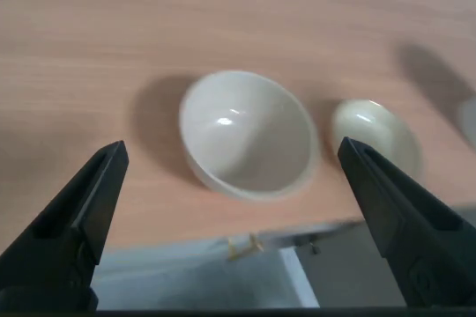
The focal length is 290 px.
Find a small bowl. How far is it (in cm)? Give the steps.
Pixel: (364, 121)
Opposite edges: (332, 121), (420, 147)
Span in pixels = √((420 - 332)² + (147 - 121)²) = 92 px
Physical span ≈ 12.5 cm
Depth = focal length × physical span / span in pixels = 290 × 12.5 / 92 = 39.4 cm
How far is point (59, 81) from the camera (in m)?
0.309
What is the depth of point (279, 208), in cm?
30.5
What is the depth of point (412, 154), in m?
0.387
